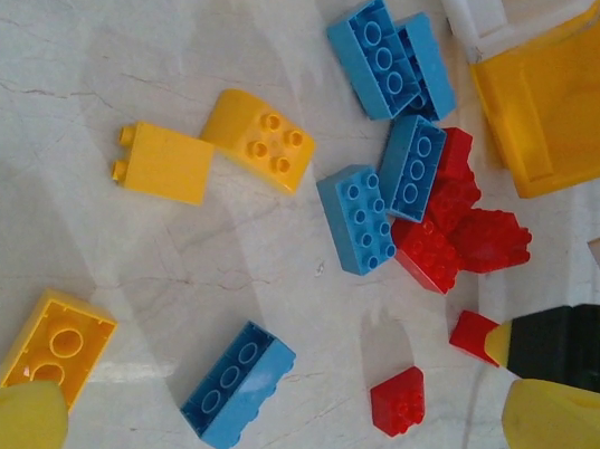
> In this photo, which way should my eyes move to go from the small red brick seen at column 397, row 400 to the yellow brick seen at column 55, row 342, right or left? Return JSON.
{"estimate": "left"}
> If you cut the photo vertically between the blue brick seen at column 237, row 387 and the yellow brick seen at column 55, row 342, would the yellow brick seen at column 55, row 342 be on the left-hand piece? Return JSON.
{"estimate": "yes"}
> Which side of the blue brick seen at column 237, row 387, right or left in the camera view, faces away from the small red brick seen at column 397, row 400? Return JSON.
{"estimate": "left"}
